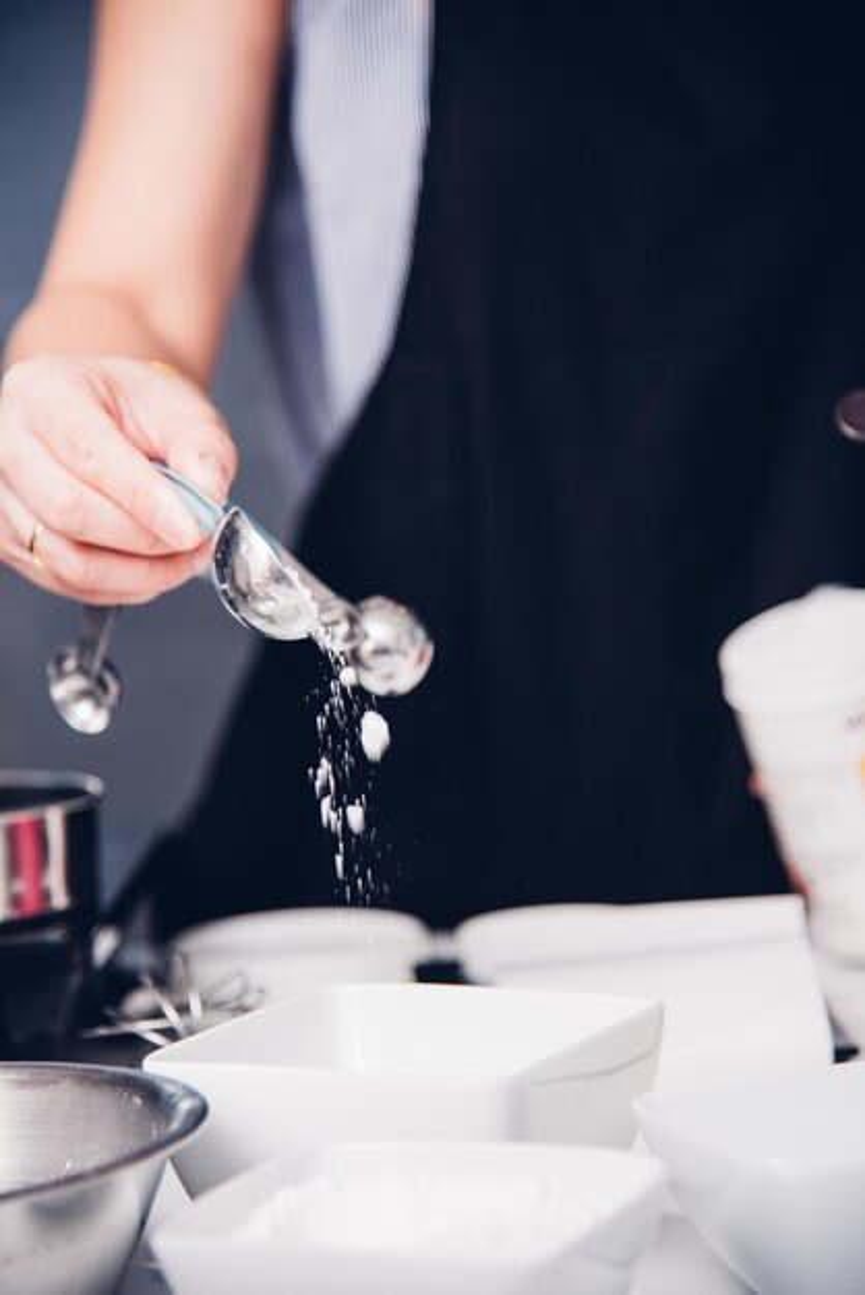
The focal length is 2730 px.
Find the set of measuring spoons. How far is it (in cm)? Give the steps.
Pixel: (259, 609)
Endpoints: (56, 650), (412, 613)
Size in the image = sqrt((412 - 56)**2 + (650 - 613)**2) = 358 px
Actual size ~ 13.5 cm
Distance from the camera = focal length * actual size / size in the image = 2730 * 13.5 / 358 = 102.9 cm
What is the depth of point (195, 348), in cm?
138.6
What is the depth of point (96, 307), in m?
1.312
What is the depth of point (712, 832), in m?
1.459
